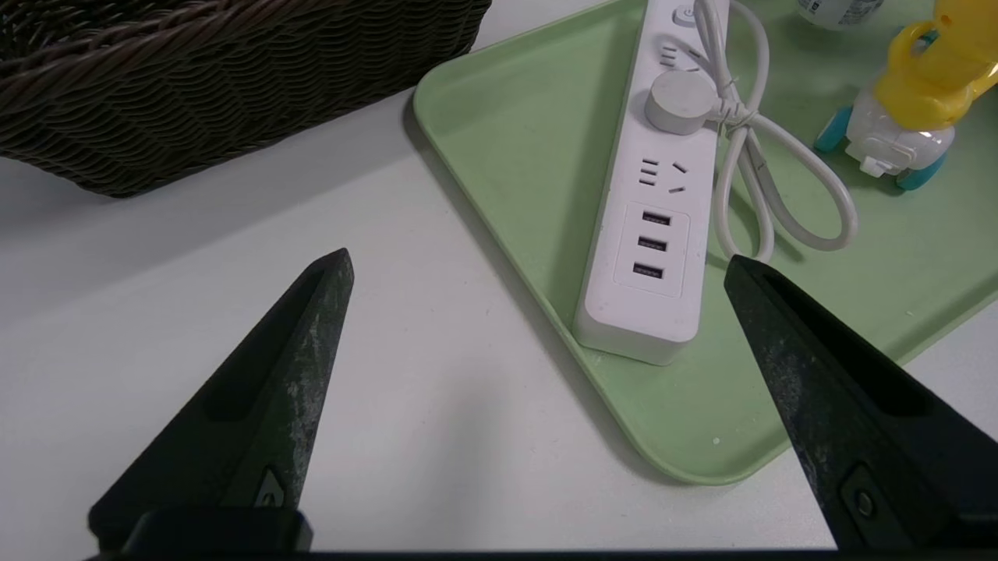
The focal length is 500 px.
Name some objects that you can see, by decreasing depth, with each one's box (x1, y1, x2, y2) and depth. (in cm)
1. green tray: [415, 0, 998, 485]; 29.2 cm
2. yellow toy: [815, 0, 998, 190]; 24.9 cm
3. white power strip: [575, 0, 717, 365]; 20.8 cm
4. brown wicker basket: [0, 0, 491, 197]; 20.3 cm

